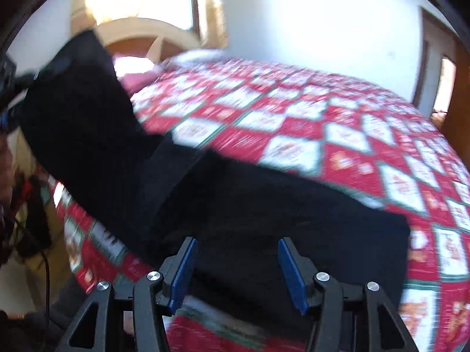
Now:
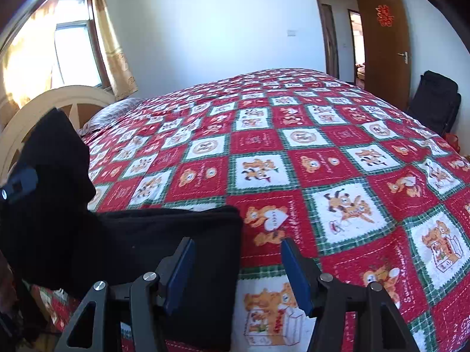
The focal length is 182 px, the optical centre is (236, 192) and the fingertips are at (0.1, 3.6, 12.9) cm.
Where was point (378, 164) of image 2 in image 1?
[465, 224]
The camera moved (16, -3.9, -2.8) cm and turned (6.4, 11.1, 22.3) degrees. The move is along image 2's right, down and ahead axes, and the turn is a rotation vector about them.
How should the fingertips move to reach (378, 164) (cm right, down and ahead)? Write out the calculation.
Match in image 1: (465, 224)
Lens distortion: too large to triangulate
Depth by eye ≈ 21.8 cm
Right of the camera ≈ 22.3 cm
Down from the camera ≈ -4.5 cm
From the fingertips = (right, down, depth) - fingertips = (22.3, -4.5, 21.8) - (0.1, 3.6, 12.9) = (22.2, -8.1, 8.9) cm
Between the fingers? no
